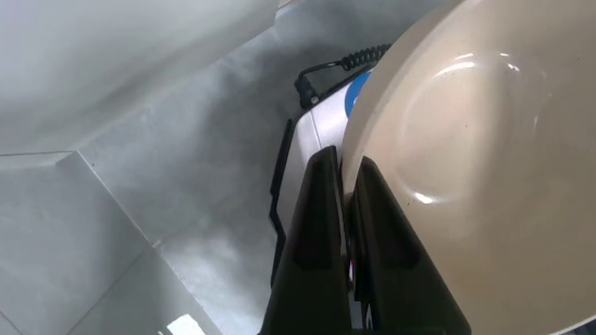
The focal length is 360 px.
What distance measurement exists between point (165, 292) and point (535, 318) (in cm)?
61.5

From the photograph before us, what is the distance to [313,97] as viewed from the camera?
0.532 meters

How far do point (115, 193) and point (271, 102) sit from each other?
343 mm

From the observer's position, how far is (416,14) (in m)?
0.765

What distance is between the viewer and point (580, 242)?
0.170 meters

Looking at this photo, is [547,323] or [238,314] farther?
[238,314]

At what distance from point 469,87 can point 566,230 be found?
0.092 metres

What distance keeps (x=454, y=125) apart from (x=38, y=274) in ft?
1.554

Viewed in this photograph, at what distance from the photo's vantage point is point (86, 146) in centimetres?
65.8

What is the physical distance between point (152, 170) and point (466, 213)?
616 mm

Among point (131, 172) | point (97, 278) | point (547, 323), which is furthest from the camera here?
point (131, 172)

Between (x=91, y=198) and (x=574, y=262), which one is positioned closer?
(x=574, y=262)

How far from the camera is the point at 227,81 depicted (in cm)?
69.8

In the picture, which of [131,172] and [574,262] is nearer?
[574,262]

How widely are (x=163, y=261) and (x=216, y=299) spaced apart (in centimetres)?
13.8

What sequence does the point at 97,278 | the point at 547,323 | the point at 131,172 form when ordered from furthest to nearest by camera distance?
the point at 131,172 > the point at 97,278 > the point at 547,323

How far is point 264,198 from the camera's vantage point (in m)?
0.737

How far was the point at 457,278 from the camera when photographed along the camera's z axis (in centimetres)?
17.7

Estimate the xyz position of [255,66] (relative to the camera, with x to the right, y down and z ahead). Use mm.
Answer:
(-84, -198, 706)

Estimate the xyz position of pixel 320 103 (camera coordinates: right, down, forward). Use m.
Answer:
(0.033, -0.091, 0.511)

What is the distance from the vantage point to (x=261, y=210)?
736mm

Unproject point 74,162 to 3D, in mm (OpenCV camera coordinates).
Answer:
(-387, -8, 625)

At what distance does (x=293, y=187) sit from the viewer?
52.7cm
